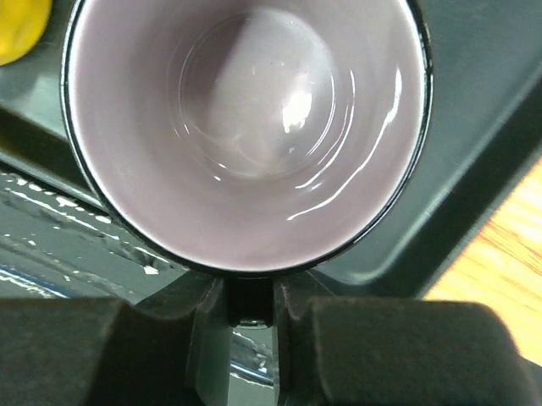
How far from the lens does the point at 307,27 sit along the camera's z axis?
0.122m

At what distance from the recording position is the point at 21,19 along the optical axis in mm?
146

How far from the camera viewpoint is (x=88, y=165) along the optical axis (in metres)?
0.084

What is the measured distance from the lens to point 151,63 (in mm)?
104

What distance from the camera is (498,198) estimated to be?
168mm

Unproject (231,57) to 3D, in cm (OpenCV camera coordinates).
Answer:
(-1.5, -5.7, 13.1)

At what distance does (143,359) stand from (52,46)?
0.615 ft

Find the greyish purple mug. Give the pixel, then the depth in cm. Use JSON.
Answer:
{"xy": [255, 127], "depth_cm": 13.7}

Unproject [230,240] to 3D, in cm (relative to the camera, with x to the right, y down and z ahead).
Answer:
(-1.2, 1.2, 10.1)

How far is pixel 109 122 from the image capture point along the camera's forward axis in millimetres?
91

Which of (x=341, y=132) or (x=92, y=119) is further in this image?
(x=341, y=132)

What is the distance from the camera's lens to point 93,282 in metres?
0.210

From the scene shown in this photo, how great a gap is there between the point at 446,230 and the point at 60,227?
0.226 metres

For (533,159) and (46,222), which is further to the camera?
(46,222)

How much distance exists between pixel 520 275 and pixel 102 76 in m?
0.257

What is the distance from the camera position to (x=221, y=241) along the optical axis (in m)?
0.099

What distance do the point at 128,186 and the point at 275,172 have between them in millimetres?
62

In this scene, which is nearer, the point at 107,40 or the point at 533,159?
the point at 107,40
